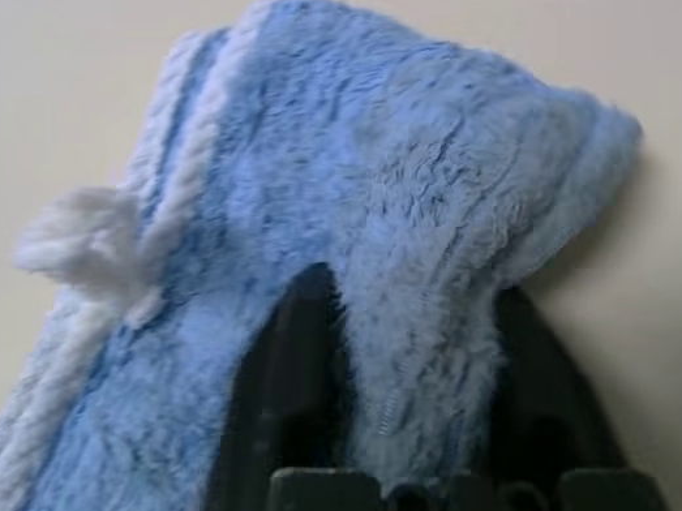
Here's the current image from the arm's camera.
Quick sanity check: point [132, 378] more than 4.6 centimetres out from the camera? Yes or no? -> Yes.
what's the real distance point [338, 196] to point [89, 385]
No need to be exact. Say it as you would aloud. -> Seven centimetres.
From this vantage point, how far off is point [177, 456]? No need to be exact. Say it as you would aloud. -> Eleven centimetres.
Which object has the greater depth, point [89, 385] or point [387, 458]? -> Point [89, 385].
